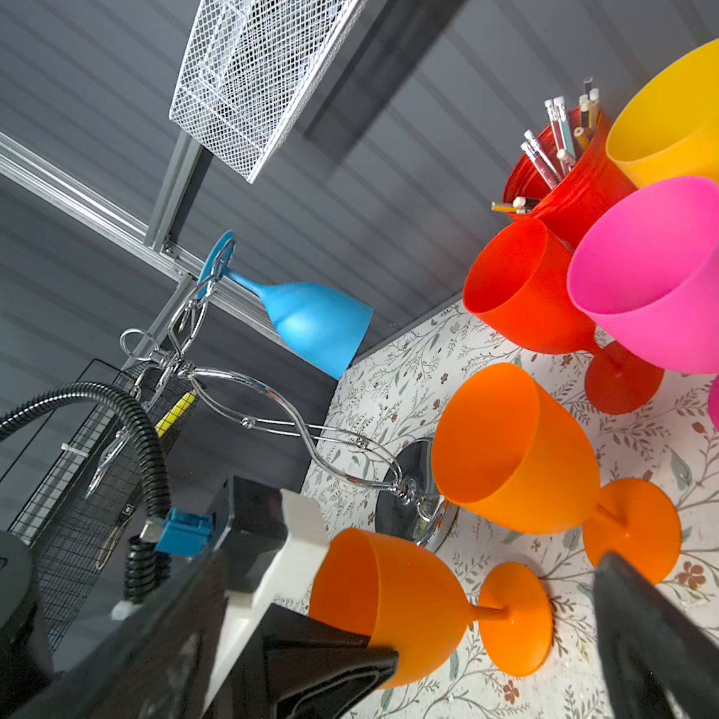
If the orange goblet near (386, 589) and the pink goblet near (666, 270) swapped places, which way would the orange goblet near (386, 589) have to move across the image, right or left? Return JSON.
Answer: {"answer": "right"}
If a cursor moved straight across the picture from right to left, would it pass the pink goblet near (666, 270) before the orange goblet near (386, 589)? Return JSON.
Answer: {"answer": "yes"}
